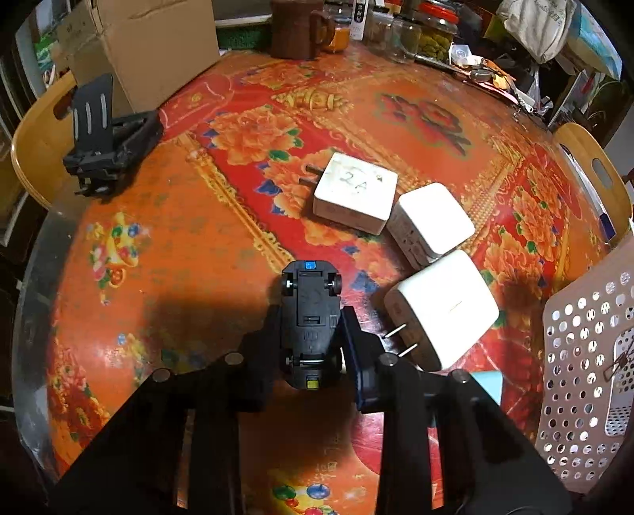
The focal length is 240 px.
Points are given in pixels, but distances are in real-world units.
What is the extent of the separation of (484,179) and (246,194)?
251 millimetres

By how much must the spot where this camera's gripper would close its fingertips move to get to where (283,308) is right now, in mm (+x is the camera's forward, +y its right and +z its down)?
(-12, -13, -6)

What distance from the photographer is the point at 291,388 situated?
125 mm

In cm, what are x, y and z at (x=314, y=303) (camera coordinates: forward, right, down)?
(11.9, 0.2, 2.6)

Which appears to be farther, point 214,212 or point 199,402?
point 214,212

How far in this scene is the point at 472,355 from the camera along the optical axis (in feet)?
0.44

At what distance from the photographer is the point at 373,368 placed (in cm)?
7.6

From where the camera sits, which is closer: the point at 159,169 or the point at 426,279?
the point at 426,279

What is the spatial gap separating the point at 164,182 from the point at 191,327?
0.14m

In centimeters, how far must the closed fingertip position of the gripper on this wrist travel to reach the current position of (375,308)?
4.6

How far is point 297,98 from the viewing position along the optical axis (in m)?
0.25

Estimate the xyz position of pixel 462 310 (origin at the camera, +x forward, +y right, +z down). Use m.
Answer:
(0.113, 0.083, 0.033)

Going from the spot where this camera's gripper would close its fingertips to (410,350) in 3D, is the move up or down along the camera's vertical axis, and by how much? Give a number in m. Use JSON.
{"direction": "down", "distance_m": 0.024}

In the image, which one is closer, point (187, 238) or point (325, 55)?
point (187, 238)

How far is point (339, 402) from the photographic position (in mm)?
123

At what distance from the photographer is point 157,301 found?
0.14 metres

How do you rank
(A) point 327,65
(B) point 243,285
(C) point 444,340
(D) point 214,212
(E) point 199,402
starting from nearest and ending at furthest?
(E) point 199,402 → (C) point 444,340 → (B) point 243,285 → (D) point 214,212 → (A) point 327,65

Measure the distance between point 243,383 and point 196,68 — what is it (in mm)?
418

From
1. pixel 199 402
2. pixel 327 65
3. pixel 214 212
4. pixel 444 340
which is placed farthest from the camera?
pixel 327 65

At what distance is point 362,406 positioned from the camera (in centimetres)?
6.5

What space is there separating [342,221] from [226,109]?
0.20 m

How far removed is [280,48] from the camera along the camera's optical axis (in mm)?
301

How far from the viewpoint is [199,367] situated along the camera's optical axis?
0.414 feet

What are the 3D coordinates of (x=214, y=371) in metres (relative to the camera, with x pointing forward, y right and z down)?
(0.070, -0.033, 0.041)

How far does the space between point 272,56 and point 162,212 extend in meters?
0.35

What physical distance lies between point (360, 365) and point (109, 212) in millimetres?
241

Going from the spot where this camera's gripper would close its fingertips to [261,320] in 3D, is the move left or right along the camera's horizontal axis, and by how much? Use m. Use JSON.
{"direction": "left", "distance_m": 0.030}
